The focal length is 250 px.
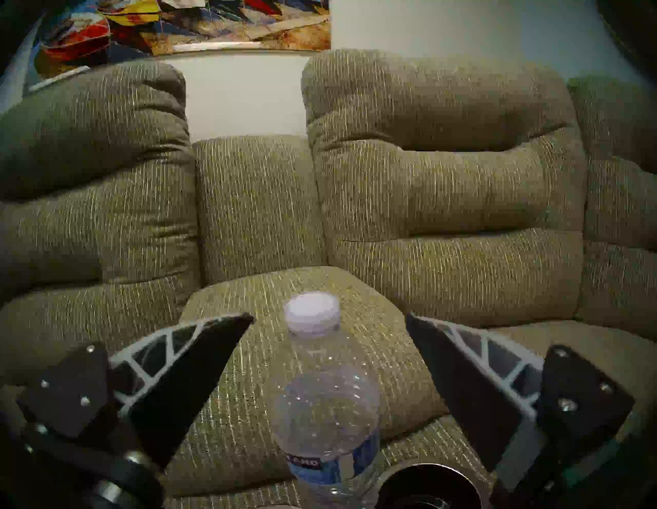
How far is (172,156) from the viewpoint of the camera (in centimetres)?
46.1

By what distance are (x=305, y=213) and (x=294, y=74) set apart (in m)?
0.575

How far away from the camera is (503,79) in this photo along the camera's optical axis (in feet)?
1.616

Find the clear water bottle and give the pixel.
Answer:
(327,391)

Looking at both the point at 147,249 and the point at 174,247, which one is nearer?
the point at 147,249

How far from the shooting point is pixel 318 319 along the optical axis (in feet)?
0.381

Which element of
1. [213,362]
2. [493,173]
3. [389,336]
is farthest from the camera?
[493,173]

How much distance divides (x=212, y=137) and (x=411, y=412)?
36.35 inches

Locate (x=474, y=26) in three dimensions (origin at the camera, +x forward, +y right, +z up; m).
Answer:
(0.958, 0.732, 1.089)

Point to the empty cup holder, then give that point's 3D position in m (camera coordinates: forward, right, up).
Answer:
(426, 487), at (0.186, 0.094, -0.219)

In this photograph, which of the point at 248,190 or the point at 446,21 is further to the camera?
the point at 446,21

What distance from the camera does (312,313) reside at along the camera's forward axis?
119 mm

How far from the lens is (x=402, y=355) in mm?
251

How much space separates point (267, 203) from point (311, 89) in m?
0.295

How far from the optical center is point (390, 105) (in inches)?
20.30

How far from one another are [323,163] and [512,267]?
48.3 centimetres

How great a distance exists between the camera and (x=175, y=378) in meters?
0.065

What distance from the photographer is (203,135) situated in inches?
31.43

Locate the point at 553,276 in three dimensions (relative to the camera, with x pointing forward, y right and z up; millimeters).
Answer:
(481, 510, -59)

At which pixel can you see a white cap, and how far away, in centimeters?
[312, 312], 11.9 centimeters
